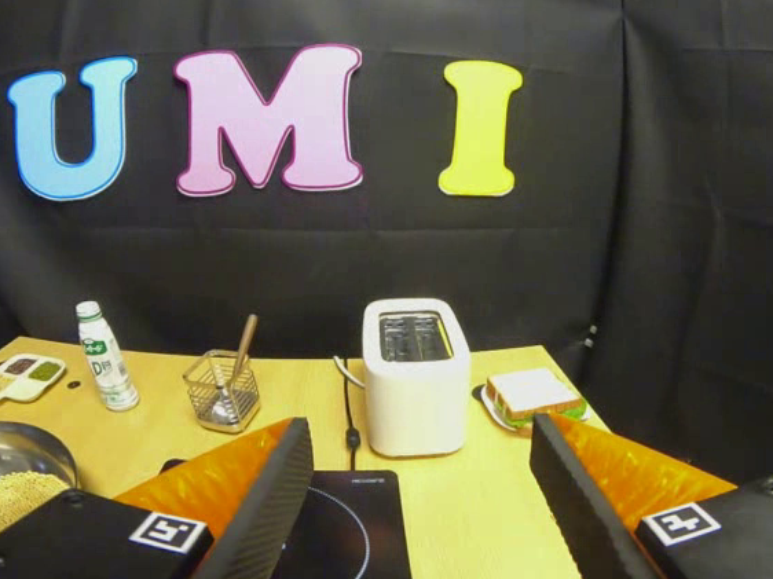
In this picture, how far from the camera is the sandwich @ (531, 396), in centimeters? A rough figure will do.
Close to 56 centimeters.
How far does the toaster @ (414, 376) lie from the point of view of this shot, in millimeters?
About 466 millimeters from the camera.
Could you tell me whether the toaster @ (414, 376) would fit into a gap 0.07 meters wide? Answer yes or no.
No
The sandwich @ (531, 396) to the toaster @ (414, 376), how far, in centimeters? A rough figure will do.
Close to 20 centimeters.
